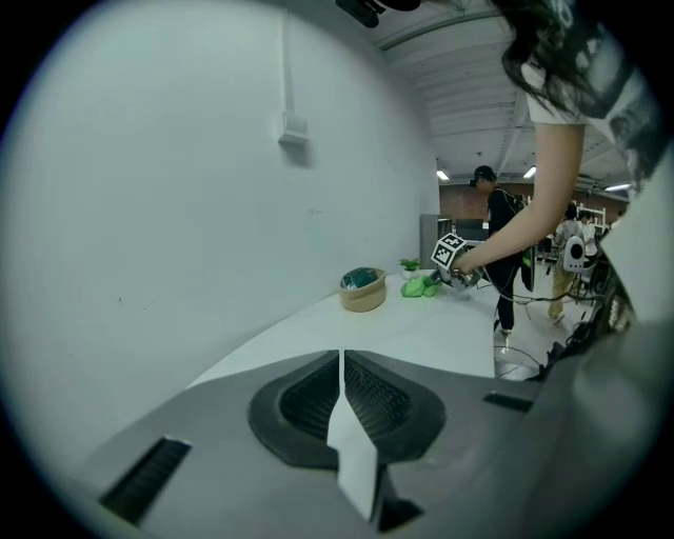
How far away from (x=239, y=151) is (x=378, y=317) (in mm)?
602

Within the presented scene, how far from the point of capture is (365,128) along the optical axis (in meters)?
0.631

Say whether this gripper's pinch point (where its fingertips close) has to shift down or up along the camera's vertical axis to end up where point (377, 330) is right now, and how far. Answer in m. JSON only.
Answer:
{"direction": "down", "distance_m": 0.103}

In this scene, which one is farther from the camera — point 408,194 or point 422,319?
point 408,194

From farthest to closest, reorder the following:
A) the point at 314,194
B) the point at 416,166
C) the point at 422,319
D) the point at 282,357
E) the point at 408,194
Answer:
the point at 416,166 > the point at 408,194 > the point at 314,194 > the point at 422,319 > the point at 282,357

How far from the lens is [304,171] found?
0.463 m

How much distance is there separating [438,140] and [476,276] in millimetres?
3842

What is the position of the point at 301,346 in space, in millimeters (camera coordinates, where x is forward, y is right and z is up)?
(364, -89, -189)

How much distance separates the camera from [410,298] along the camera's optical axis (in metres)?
0.522

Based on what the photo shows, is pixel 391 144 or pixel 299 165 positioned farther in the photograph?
pixel 391 144

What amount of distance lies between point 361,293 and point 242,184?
445 millimetres

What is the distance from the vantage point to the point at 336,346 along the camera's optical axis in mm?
354

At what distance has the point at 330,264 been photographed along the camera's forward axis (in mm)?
595

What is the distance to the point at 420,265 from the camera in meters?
1.330

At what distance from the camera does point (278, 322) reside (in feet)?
1.549

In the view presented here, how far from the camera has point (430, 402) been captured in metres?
0.042

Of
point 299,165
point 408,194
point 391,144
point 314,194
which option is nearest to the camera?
point 299,165

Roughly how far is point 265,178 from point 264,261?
0.236m

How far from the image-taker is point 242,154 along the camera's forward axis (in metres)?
0.327

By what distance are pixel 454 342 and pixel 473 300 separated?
0.789 feet

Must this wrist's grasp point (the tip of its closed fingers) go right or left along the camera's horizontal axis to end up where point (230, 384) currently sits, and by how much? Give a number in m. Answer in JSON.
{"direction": "left", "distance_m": 0.054}

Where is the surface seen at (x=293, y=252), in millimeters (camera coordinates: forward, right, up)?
(483, -139, 57)

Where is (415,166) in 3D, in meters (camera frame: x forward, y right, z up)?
(1.078, 0.629, 0.841)

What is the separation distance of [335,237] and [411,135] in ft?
4.059

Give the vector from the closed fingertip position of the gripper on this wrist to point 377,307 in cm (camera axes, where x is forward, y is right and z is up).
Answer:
(38.5, 12.0, -6.8)

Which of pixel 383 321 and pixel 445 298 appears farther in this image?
pixel 445 298

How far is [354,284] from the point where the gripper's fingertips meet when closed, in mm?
370
